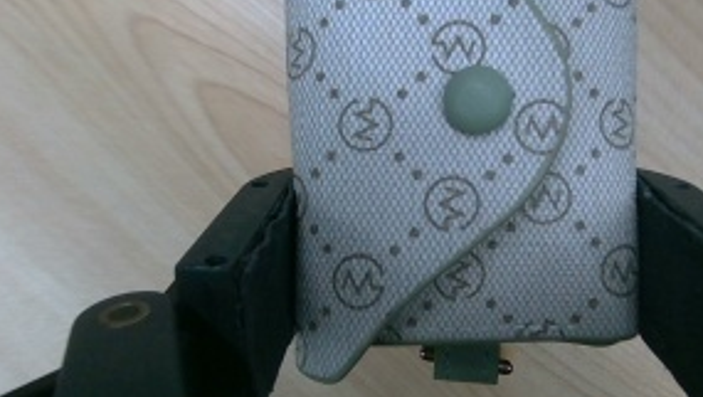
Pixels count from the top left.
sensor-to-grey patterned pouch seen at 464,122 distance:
7 cm
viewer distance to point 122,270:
17 cm
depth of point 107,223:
17 cm
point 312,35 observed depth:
8 cm
